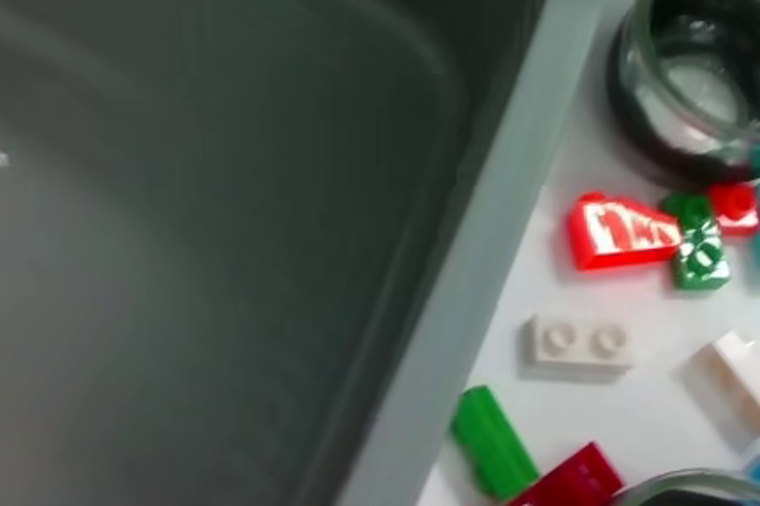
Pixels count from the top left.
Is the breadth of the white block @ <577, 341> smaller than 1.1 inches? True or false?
True
